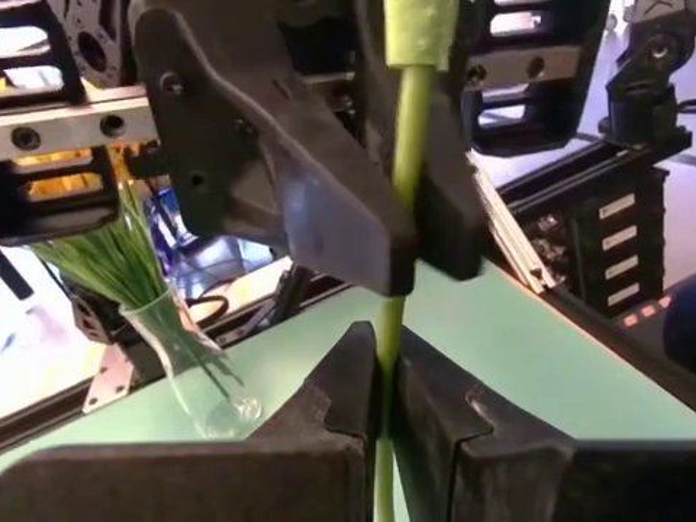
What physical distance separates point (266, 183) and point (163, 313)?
245 millimetres

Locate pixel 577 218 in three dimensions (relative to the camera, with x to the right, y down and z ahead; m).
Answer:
(0.254, -0.047, 0.525)

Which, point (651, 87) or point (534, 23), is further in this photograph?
point (651, 87)

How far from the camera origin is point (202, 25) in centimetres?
10.4

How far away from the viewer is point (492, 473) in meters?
0.048

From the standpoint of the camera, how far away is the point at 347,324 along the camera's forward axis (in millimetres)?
455

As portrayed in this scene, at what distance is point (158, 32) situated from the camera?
0.109 meters

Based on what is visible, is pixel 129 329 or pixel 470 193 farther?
pixel 129 329

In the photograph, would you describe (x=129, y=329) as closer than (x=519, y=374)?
No

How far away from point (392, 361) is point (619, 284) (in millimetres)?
583

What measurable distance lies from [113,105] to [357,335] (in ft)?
0.283

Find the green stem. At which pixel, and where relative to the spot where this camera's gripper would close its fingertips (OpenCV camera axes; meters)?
[386, 380], offset (0.000, 0.002, -0.021)

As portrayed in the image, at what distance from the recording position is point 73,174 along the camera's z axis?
0.129 metres

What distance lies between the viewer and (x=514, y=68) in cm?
14.9

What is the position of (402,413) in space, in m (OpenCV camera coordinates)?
(0.010, 0.028, 0.085)

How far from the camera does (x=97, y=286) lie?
31.3 centimetres

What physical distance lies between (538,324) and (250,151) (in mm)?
324

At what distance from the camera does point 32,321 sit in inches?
118.47
